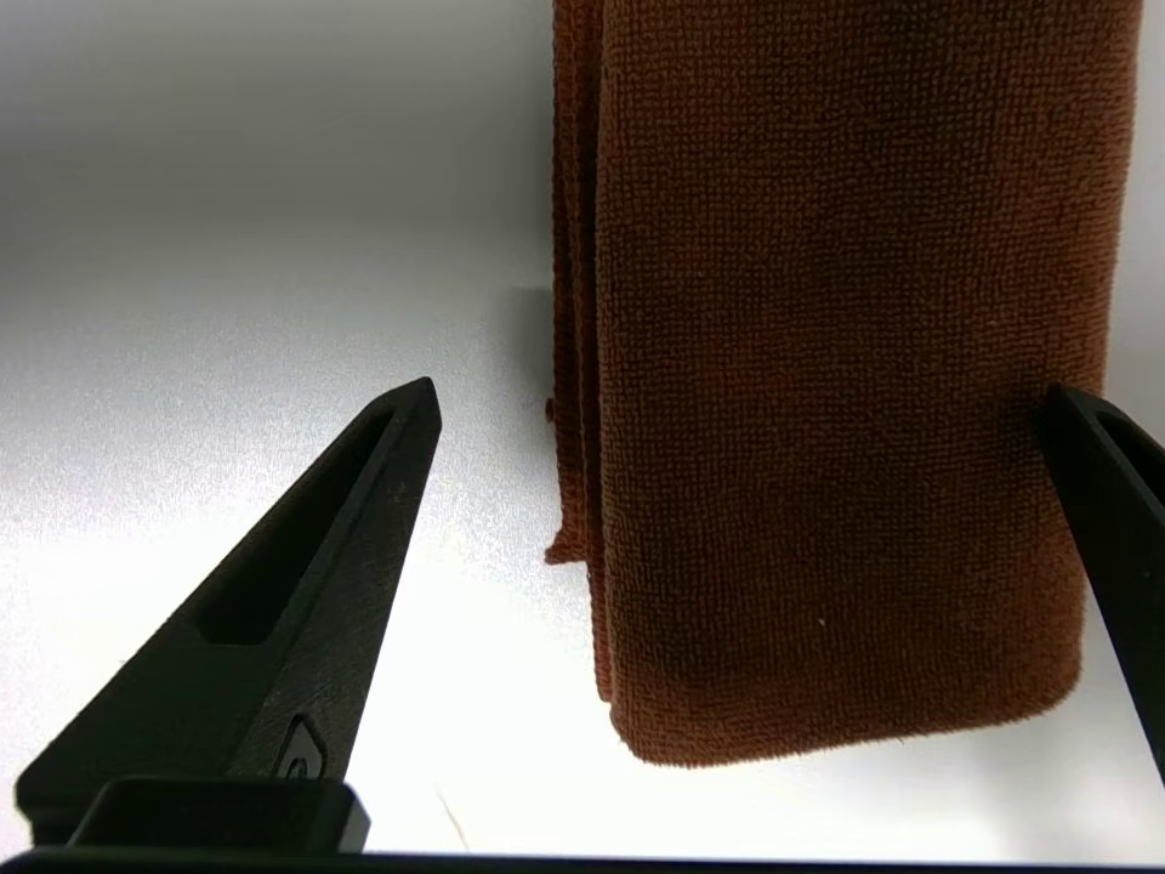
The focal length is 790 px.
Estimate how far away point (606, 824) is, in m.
0.188
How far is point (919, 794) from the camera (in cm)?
19.6
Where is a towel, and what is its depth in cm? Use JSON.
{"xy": [845, 365], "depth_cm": 12.9}
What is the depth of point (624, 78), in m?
0.119
